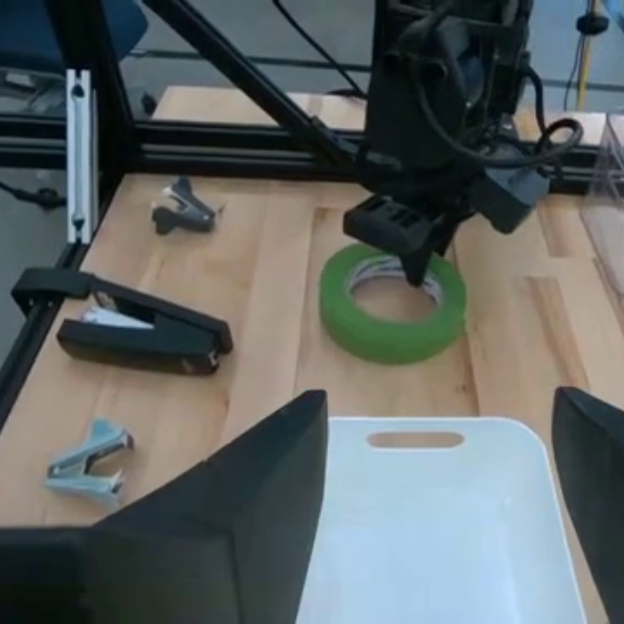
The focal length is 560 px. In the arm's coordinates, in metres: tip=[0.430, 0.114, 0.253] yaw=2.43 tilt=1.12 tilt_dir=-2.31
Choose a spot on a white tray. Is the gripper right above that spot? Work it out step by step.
White tray: at (441, 548)
Going straight down, the gripper lands: below the picture
Offset right in the picture ≈ 0.037 m
Offset up in the picture ≈ 0.072 m
Picture right, in the arm's axes = (cos(yaw), sin(yaw)) = (cos(2.43), sin(2.43)) = (-0.757, 0.653)
Picture up, in the arm's axes = (-sin(yaw), cos(yaw)) = (-0.653, -0.757)
Move = offset right * picture right + offset up * picture up = 0.037 * (-0.757, 0.653) + 0.072 * (-0.653, -0.757) = (-0.075, -0.030) m
Goal = tip + move = (0.430, 0.114) + (-0.075, -0.030) = (0.355, 0.084) m
Length of the move = sqrt((-0.075)^2 + (-0.030)^2) = 0.081 m
Lined up (within 0.02 m)? 0.081 >= 0.02, so no
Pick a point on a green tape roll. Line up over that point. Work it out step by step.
Green tape roll: at (383, 340)
Going straight down, the gripper lands: below the picture
Offset right in the picture ≈ -0.002 m
Offset up in the picture ≈ 0.223 m
Picture right, in the arm's axes = (cos(yaw), sin(yaw)) = (cos(2.43), sin(2.43)) = (-0.757, 0.653)
Picture up, in the arm's axes = (-sin(yaw), cos(yaw)) = (-0.653, -0.757)
Move = offset right * picture right + offset up * picture up = -0.002 * (-0.757, 0.653) + 0.223 * (-0.653, -0.757) = (-0.144, -0.170) m
Goal = tip + move = (0.430, 0.114) + (-0.144, -0.170) = (0.286, -0.056) m
Length of the move = sqrt((-0.144)^2 + (-0.170)^2) = 0.223 m
Lined up to begin with (within 0.02 m)? 0.223 >= 0.02, so no
